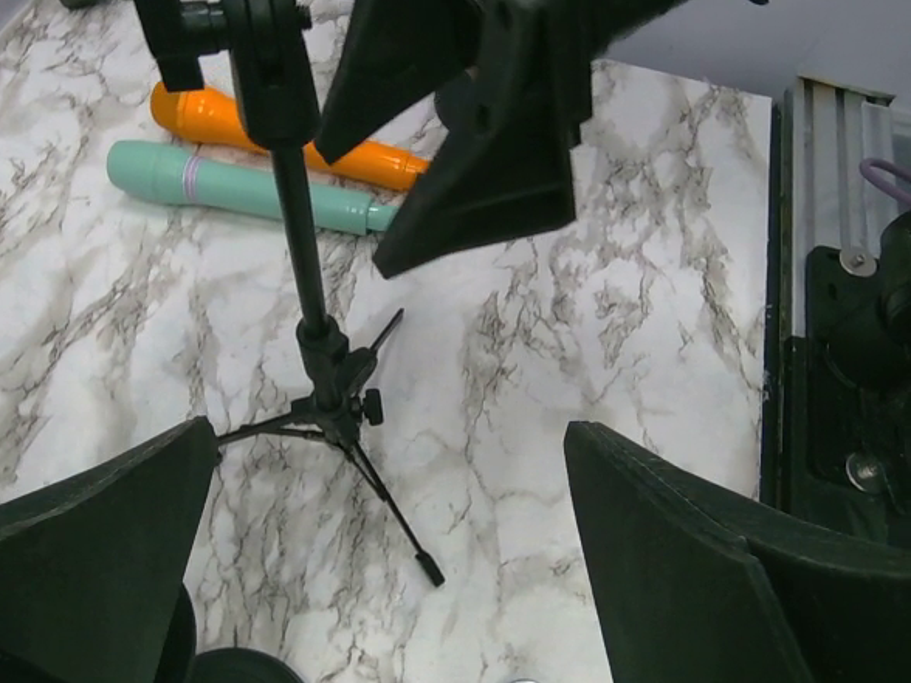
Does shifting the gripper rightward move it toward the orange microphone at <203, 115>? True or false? false
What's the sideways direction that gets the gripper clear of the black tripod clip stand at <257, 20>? right
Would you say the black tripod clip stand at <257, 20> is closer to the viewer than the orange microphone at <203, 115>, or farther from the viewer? closer
